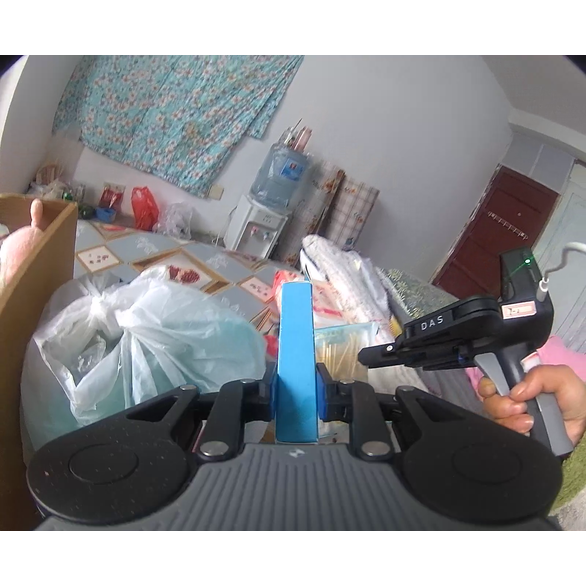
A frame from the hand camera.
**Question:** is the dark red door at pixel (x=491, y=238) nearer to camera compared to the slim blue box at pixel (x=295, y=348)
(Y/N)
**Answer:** N

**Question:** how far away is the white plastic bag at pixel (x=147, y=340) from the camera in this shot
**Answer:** The white plastic bag at pixel (x=147, y=340) is at a depth of 158mm.

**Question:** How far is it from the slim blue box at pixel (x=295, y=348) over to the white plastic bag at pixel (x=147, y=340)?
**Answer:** A string stretched from the slim blue box at pixel (x=295, y=348) to the white plastic bag at pixel (x=147, y=340) would measure 100mm.

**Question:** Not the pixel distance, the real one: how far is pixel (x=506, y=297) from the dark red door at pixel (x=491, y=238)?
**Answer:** The Euclidean distance from pixel (x=506, y=297) to the dark red door at pixel (x=491, y=238) measures 2645mm.

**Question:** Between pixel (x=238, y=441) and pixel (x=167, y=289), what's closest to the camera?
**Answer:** Out of pixel (x=238, y=441) and pixel (x=167, y=289), closest to the camera is pixel (x=238, y=441).

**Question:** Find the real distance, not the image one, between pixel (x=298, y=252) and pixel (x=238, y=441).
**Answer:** The distance of pixel (x=298, y=252) from pixel (x=238, y=441) is about 1712mm.

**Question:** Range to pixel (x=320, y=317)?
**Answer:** Looking through the camera, pixel (x=320, y=317) is about 399mm away.

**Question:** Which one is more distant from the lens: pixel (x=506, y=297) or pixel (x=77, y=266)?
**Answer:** For pixel (x=506, y=297) versus pixel (x=77, y=266), the deeper object is pixel (x=77, y=266).

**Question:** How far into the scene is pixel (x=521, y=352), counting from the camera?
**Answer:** Seen from the camera, pixel (x=521, y=352) lies at a depth of 175mm.

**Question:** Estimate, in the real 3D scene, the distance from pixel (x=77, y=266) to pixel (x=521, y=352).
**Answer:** The real-world distance between pixel (x=77, y=266) and pixel (x=521, y=352) is approximately 541mm.

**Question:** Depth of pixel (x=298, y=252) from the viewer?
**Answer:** The range from the camera to pixel (x=298, y=252) is 1744mm.

